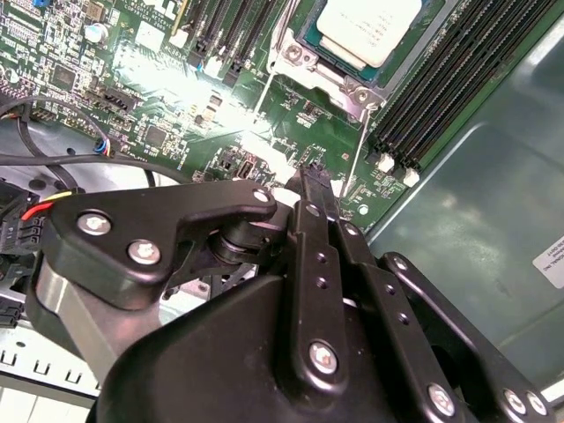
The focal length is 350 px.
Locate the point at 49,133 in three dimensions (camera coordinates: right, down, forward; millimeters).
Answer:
(-155, -51, 232)

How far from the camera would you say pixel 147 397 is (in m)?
0.050

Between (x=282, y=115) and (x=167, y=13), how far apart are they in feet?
0.270

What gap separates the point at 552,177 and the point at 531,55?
0.280ft

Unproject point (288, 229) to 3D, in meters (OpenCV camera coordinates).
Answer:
(0.002, 0.007, 0.115)

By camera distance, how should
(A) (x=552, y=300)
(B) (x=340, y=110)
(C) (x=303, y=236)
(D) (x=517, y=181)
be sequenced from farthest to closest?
(B) (x=340, y=110)
(D) (x=517, y=181)
(A) (x=552, y=300)
(C) (x=303, y=236)

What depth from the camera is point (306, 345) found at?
0.064 metres

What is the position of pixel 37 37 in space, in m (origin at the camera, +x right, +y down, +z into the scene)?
(-0.133, -0.094, 0.188)

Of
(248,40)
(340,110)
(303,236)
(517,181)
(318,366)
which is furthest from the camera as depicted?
(340,110)

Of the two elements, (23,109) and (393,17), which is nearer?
(393,17)

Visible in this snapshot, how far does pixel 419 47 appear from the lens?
7.50 inches

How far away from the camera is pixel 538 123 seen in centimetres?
17.1

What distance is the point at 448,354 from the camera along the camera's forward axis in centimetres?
9.8

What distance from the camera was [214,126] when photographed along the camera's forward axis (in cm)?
21.6

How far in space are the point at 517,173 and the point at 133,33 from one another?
21.2 cm

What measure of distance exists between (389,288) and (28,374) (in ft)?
0.777

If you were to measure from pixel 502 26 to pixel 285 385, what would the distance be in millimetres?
215

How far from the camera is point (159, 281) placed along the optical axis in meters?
0.068

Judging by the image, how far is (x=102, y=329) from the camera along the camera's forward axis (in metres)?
0.064

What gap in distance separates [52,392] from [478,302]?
0.851ft

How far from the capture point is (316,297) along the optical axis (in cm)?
7.8

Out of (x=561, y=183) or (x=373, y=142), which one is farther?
(x=373, y=142)

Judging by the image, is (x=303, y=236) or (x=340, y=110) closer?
(x=303, y=236)
